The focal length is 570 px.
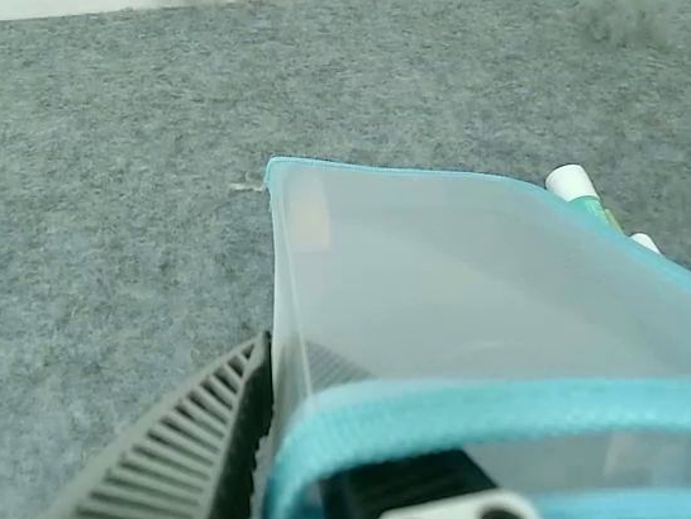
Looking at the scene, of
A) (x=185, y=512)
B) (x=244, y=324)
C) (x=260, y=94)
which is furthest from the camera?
(x=260, y=94)

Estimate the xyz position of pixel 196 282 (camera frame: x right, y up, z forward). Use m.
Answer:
(-0.060, -0.009, 0.228)

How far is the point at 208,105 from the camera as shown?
0.961 ft

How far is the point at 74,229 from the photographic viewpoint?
243mm

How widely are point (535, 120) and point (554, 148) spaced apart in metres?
0.020

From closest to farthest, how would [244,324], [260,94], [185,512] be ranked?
[185,512]
[244,324]
[260,94]

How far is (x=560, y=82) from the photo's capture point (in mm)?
307

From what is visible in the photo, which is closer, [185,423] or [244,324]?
[185,423]

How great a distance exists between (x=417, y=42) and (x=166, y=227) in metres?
0.182

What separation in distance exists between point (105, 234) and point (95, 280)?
0.023 meters

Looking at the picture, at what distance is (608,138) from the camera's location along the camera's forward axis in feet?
0.929

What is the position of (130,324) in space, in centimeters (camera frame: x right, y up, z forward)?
(-8.1, -2.5, 21.7)

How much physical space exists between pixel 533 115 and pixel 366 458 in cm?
24.6

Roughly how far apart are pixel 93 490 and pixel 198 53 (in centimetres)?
28.6

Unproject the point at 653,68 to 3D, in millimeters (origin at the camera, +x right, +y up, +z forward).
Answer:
(169, 104, 317)

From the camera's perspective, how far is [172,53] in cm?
32.0

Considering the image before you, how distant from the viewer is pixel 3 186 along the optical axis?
25.7cm

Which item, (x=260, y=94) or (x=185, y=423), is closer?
(x=185, y=423)

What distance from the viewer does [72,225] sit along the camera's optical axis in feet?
0.802

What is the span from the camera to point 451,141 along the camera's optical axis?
28.1 cm

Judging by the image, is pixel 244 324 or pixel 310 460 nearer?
pixel 310 460

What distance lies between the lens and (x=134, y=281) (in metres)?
0.228

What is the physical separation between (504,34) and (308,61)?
4.57 inches
